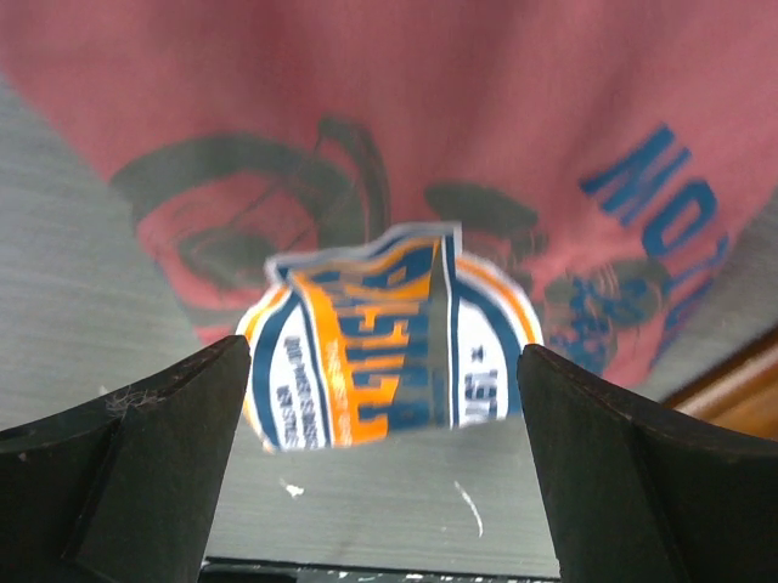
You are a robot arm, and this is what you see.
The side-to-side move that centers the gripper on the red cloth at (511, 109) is 31 millimetres right.
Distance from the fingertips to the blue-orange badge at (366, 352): 34 millimetres.
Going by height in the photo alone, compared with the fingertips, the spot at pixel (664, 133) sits higher.
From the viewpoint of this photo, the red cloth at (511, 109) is 114 millimetres away.
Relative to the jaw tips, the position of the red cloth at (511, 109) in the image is higher.
